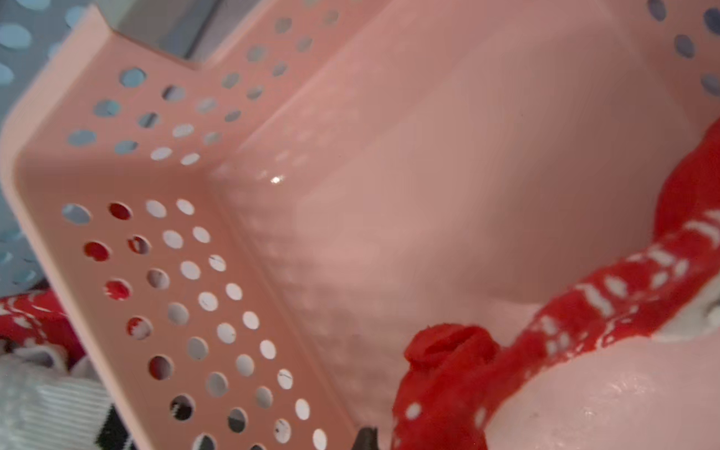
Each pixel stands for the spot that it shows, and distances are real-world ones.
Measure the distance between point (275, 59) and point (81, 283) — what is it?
10.2 centimetres

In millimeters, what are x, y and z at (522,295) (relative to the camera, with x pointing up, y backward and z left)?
(-28, -154, -70)

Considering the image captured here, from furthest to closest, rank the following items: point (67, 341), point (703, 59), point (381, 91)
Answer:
point (67, 341)
point (381, 91)
point (703, 59)

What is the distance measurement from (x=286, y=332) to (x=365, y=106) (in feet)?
0.350

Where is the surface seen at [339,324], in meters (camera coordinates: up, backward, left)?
(-0.045, -0.181, 0.009)

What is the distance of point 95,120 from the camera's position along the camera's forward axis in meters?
0.136

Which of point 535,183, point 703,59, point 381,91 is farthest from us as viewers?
point 381,91

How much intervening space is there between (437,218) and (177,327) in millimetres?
111

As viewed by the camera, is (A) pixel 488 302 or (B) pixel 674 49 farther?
(A) pixel 488 302

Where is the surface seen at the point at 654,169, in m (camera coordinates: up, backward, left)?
(0.020, -0.135, -0.114)

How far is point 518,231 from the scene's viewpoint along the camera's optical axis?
0.502ft

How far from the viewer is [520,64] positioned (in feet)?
0.493

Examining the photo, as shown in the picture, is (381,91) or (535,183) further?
(381,91)

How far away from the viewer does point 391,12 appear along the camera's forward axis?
0.167m

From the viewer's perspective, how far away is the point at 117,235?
0.148m

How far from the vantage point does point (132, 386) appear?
0.123m

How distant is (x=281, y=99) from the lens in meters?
0.181

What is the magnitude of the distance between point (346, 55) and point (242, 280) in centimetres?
10.9

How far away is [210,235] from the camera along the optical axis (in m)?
0.183

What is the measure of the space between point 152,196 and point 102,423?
3.95 inches

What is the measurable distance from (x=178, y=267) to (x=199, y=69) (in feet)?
0.238

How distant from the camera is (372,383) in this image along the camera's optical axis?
0.176 m

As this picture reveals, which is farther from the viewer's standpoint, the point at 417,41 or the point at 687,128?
the point at 417,41
